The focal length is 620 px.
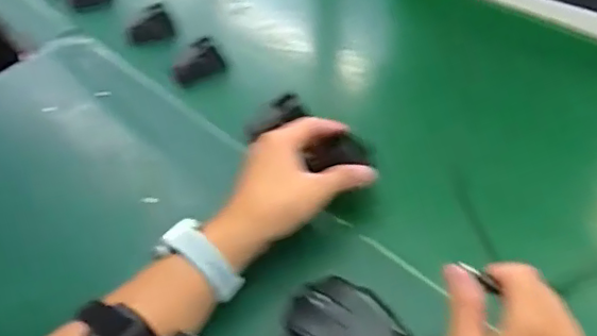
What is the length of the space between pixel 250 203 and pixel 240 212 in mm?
11

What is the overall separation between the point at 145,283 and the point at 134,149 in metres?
0.271

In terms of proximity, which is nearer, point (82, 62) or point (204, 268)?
point (204, 268)

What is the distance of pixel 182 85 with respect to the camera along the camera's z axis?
748 millimetres

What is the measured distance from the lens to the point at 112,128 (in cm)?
72.5

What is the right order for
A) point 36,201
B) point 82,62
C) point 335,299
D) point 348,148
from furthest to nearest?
1. point 82,62
2. point 36,201
3. point 348,148
4. point 335,299

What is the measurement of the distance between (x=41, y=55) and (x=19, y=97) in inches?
3.00

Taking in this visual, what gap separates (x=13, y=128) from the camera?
0.742 meters

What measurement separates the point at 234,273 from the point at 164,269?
0.183ft

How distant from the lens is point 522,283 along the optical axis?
0.389 m

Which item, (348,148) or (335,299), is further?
(348,148)

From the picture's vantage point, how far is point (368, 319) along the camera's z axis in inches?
17.45

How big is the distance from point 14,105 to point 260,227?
1.375ft

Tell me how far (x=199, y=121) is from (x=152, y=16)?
0.196 meters

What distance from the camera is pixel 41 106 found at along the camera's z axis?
74.1 centimetres

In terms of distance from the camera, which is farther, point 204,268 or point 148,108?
point 148,108

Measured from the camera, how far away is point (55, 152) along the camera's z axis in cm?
72.0

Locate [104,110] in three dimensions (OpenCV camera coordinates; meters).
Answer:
(-0.230, -0.069, 0.737)

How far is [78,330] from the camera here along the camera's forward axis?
435 mm

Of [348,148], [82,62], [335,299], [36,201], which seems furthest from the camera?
[82,62]

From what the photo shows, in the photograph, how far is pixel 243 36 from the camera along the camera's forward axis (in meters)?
1.101

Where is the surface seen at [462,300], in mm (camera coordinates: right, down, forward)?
(106, 86, 403)

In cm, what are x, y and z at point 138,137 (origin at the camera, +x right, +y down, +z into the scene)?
(-18.3, -3.5, 71.3)
